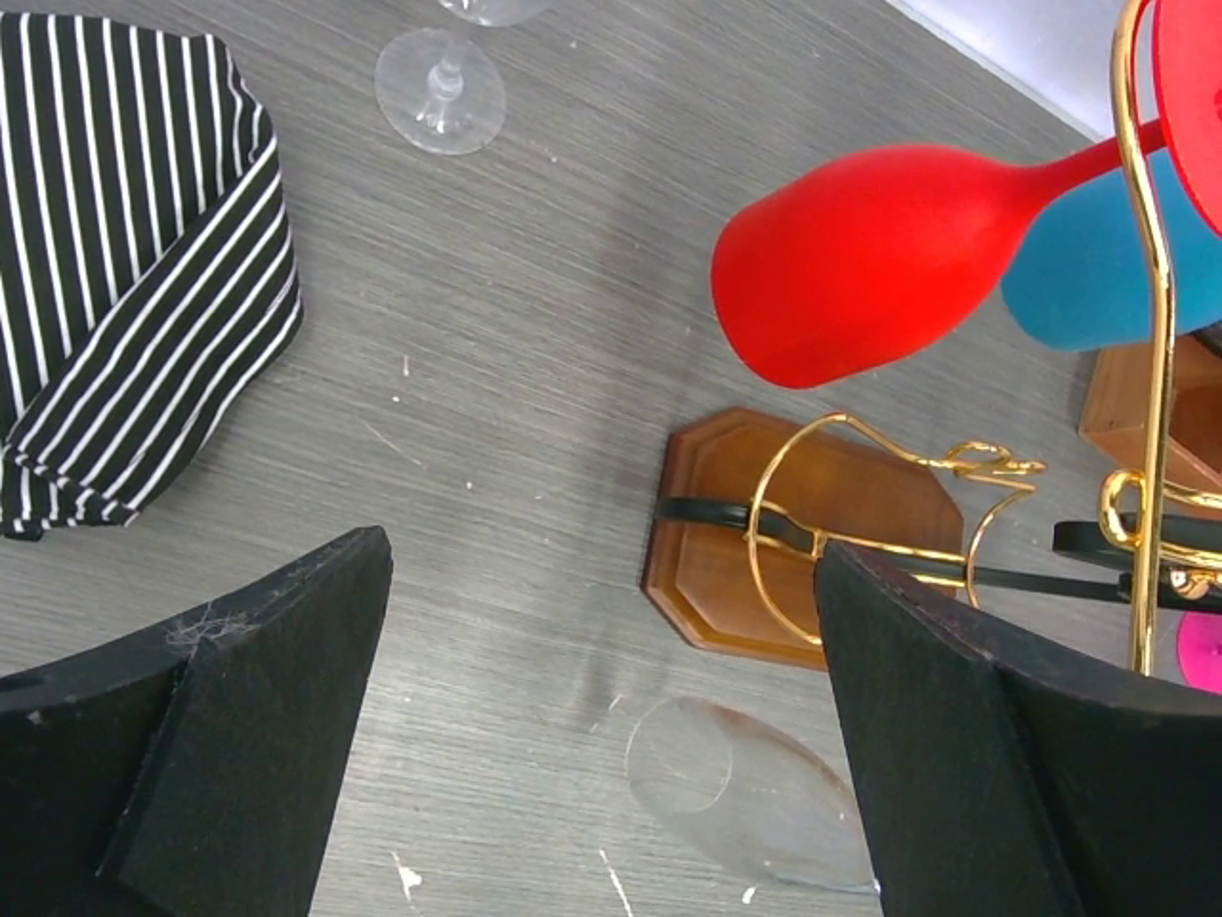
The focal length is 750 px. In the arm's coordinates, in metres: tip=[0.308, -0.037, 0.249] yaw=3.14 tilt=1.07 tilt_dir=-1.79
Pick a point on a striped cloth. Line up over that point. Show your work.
Striped cloth: pixel (149, 295)
Where the gripper would land: (427, 560)
Offset right in the image ≈ -0.123 m
Offset up in the image ≈ 0.106 m
Image right, in the arm's axes = (cos(yaw), sin(yaw)) = (cos(3.14), sin(3.14)) = (-1.000, 0.002)
Image up, in the arm's axes = (-sin(yaw), cos(yaw)) = (-0.002, -1.000)
Move = offset right * image right + offset up * image up = -0.123 * (-1.000, 0.002) + 0.106 * (-0.002, -1.000) = (0.123, -0.106) m
New position = tip + move = (0.308, -0.037) + (0.123, -0.106) = (0.431, -0.143) m
Distance to move = sqrt(0.123^2 + (-0.106)^2) = 0.162 m
Lined up before the move (within 0.02 m)? 0.162 >= 0.02, so no
